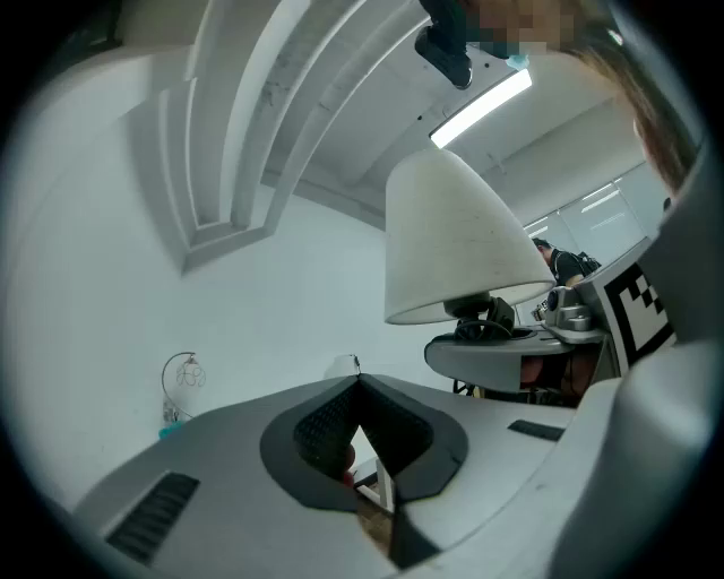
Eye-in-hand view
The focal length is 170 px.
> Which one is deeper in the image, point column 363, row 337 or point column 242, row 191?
point column 363, row 337
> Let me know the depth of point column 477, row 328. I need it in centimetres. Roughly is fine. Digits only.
13
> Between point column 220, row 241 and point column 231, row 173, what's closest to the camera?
point column 231, row 173
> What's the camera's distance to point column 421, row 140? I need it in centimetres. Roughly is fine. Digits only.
178
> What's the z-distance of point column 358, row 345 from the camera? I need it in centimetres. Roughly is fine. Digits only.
134
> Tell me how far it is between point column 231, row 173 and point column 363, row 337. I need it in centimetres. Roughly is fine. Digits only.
148
